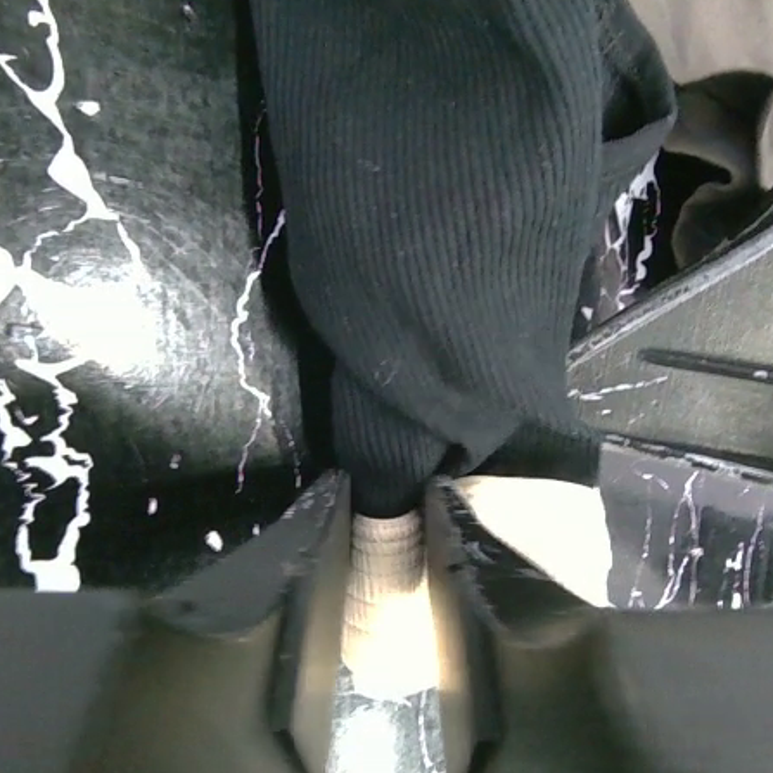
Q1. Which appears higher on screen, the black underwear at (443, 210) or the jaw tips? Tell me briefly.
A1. The black underwear at (443, 210) is higher in the shot.

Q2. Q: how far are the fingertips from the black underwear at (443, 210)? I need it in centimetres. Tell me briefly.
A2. It's 6.4 cm.

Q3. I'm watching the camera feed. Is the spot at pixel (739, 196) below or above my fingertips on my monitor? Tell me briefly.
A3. The spot at pixel (739, 196) appears above the fingertips in the picture.

